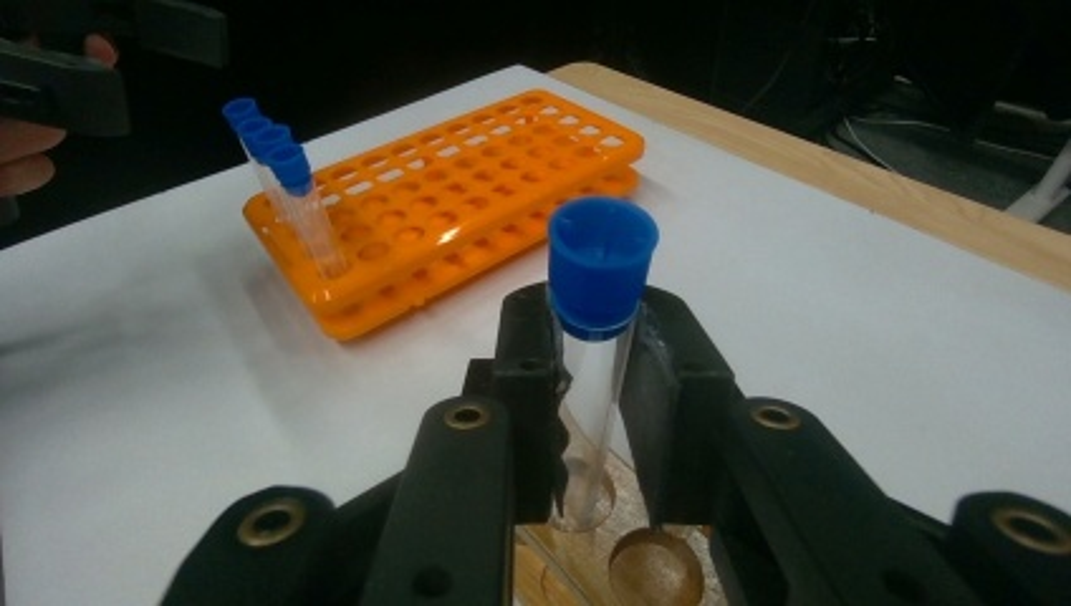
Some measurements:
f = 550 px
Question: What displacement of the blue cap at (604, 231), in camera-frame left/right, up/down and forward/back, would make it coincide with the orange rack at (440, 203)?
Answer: left 2.6 inches; up 2.0 inches; forward 10.2 inches

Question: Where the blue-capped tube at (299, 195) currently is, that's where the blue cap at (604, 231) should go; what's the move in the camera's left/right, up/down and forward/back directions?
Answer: left 4.6 inches; up 1.6 inches; forward 7.1 inches

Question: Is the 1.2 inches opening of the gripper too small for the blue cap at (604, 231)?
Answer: no

